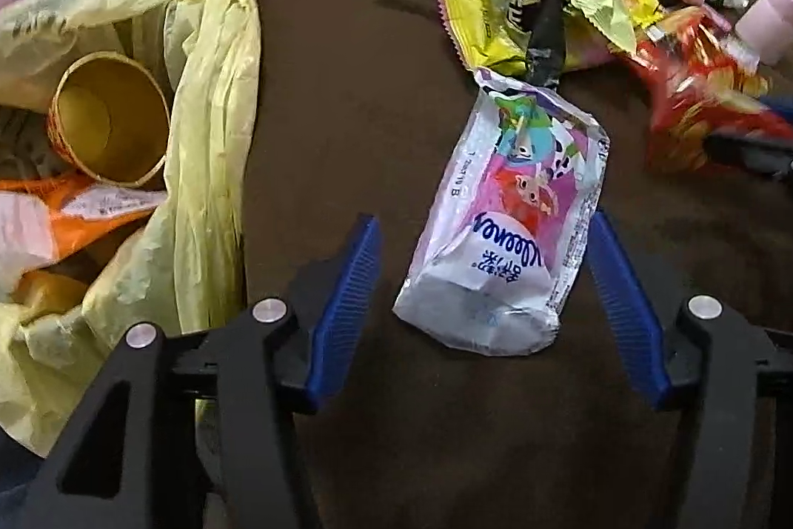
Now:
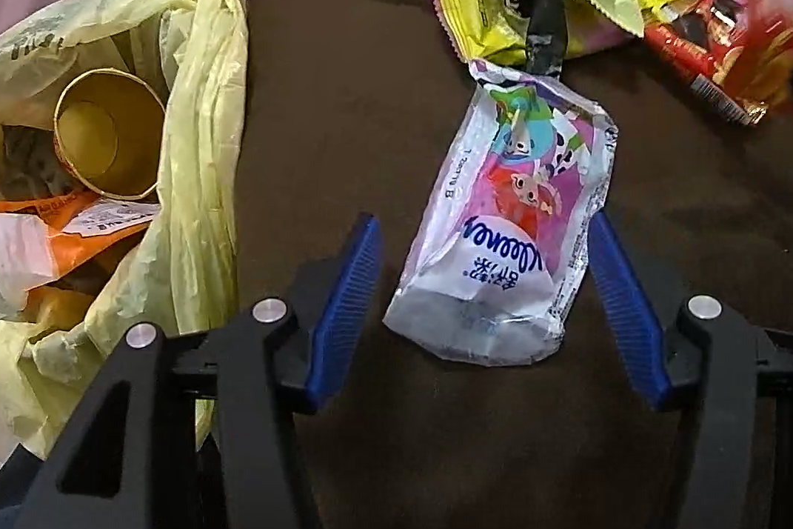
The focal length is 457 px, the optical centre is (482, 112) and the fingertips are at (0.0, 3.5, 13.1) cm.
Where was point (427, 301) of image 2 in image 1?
[438, 289]
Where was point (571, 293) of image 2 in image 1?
[565, 290]
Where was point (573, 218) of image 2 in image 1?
[568, 220]
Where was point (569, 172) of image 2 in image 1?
[566, 177]
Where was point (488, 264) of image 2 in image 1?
[494, 257]
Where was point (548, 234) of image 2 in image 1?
[546, 233]
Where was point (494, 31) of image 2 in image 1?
[496, 42]
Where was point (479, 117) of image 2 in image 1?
[481, 123]
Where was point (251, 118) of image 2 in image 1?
[263, 112]
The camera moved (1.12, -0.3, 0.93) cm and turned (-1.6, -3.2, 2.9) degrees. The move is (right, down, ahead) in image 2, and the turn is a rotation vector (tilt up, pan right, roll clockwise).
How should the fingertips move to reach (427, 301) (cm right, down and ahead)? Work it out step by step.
Same point in image 1: (438, 289)
Lens distortion: small
Corrected for the turn = (438, 289) rotated by (1.6, 3.2, -2.9) degrees = (473, 275)
Parallax in x = 473 - 427 = 46 px
Pixels from centre = 473 - 482 = -9 px
Depth = (focal length · move right - pixels from centre · move ahead) / parallax = (457 · 1.12 - (-9) · 0.93) / 46 = (511.84 - (-8.37)) / 46 = 520.21 / 46 = 11.3 cm
Right of the camera ≈ -1.4 cm
Down from the camera ≈ 5.0 cm
From the fingertips = (right, down, depth) - fingertips = (-1.4, 5.0, 11.3) - (0.0, 3.5, 13.1) = (-1.4, 1.5, -1.8) cm
Would closing now pinch that exact spot? maybe
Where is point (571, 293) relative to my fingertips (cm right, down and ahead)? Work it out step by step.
Same point in image 1: (565, 290)
Lens distortion: small
Corrected for the turn = (565, 290) rotated by (1.6, 3.2, -2.9) degrees = (599, 272)
Parallax in x = 599 - 571 = 28 px
Pixels from centre = 599 - 482 = 117 px
Depth = (focal length · move right - pixels from centre · move ahead) / parallax = (457 · 1.12 - 117 · 0.93) / 28 = (511.84 - 108.81) / 28 = 403.03 / 28 = 14.4 cm
Right of the camera ≈ 3.0 cm
Down from the camera ≈ 6.1 cm
From the fingertips = (right, down, depth) - fingertips = (3.0, 6.1, 14.4) - (0.0, 3.5, 13.1) = (3.0, 2.6, 1.3) cm
Would closing now pinch that exact spot? no
